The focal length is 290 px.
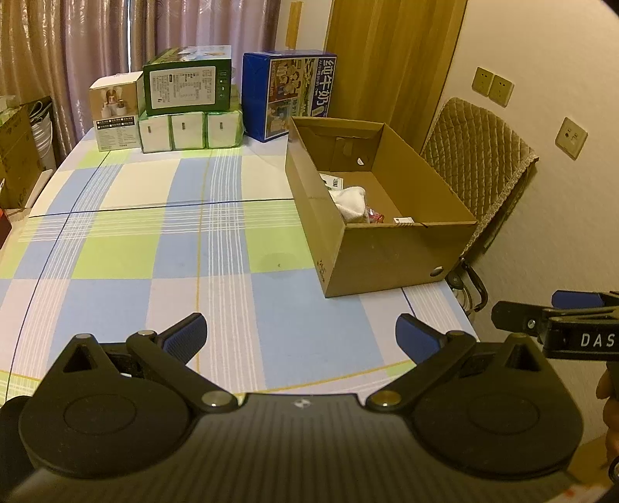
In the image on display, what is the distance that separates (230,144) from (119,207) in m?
0.309

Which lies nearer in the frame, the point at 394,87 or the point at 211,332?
the point at 211,332

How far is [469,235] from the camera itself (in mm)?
365

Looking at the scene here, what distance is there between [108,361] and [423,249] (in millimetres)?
367

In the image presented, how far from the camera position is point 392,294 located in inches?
16.18

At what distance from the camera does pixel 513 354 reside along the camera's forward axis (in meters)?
0.070

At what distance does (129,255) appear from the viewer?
1.303ft

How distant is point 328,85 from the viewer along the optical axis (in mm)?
760

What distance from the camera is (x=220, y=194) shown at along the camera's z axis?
535mm

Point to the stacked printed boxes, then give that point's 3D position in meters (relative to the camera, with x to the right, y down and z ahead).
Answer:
[186, 89], at (-0.256, -0.345, 0.535)

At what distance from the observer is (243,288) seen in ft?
1.271

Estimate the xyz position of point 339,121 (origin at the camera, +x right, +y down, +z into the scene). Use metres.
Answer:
(0.076, -0.252, 0.548)

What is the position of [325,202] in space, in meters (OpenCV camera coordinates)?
(0.030, -0.052, 0.355)

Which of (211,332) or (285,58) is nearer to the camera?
(211,332)

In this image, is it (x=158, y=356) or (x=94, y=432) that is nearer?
(x=94, y=432)

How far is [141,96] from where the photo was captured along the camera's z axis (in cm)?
55.5

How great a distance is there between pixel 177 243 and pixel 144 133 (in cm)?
34.6

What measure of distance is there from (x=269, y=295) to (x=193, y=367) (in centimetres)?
14.3

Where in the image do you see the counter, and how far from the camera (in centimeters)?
[116,247], 40.3 centimeters
